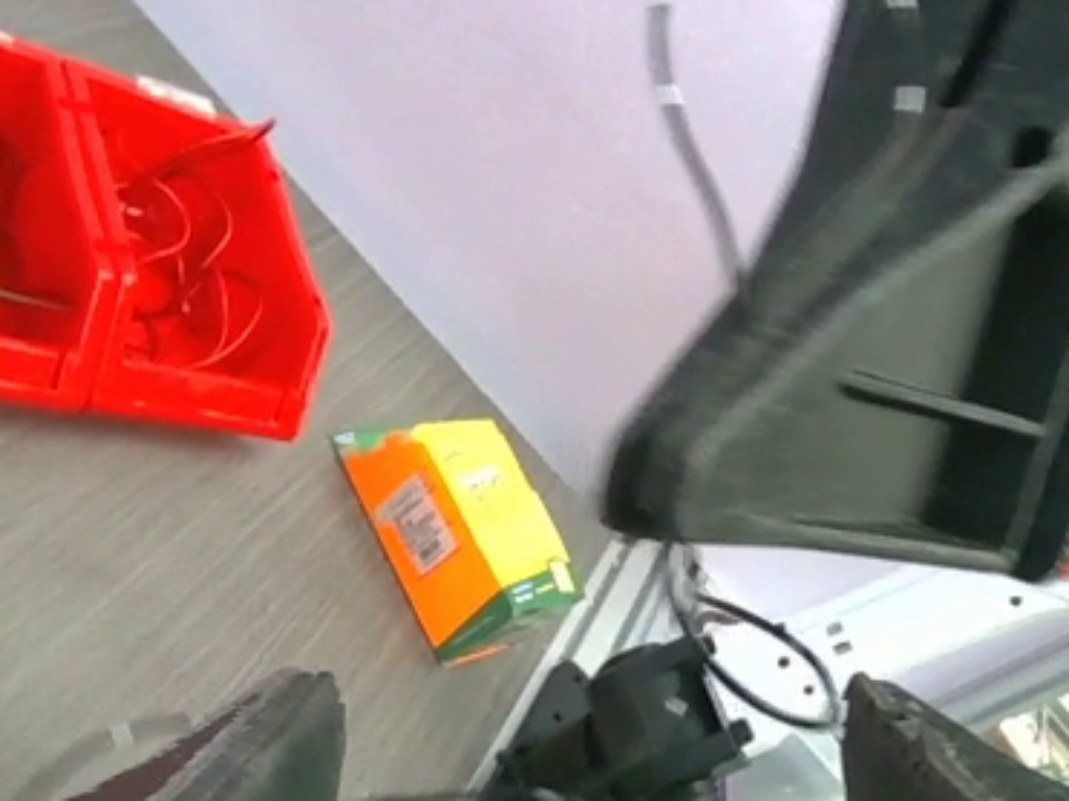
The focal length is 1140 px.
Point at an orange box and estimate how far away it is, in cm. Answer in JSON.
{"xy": [468, 534], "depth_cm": 63.5}
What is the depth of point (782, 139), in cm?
73.7
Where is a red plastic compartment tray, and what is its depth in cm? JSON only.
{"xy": [217, 347], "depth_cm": 62.7}
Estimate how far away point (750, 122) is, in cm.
73.7
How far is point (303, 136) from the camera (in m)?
0.820
